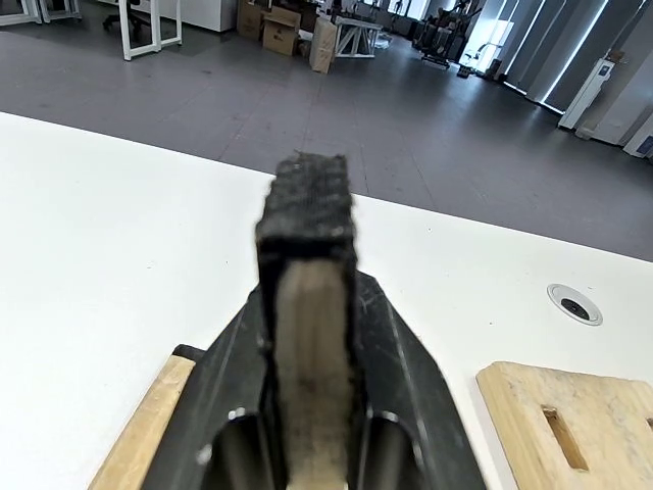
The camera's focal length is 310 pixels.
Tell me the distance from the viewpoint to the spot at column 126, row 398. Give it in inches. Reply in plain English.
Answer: The spot at column 126, row 398 has a depth from the camera of 6.8 in.
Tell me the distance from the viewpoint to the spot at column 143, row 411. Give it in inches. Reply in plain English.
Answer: The spot at column 143, row 411 has a depth from the camera of 6.2 in.
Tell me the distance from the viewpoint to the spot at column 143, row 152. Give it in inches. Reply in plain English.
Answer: The spot at column 143, row 152 has a depth from the camera of 14.5 in.
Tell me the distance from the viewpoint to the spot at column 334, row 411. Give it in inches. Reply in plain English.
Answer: The spot at column 334, row 411 has a depth from the camera of 2.4 in.
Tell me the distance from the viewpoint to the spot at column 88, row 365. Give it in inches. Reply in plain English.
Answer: The spot at column 88, row 365 has a depth from the camera of 7.1 in.
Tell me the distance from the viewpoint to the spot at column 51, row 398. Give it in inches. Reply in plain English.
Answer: The spot at column 51, row 398 has a depth from the camera of 6.5 in.
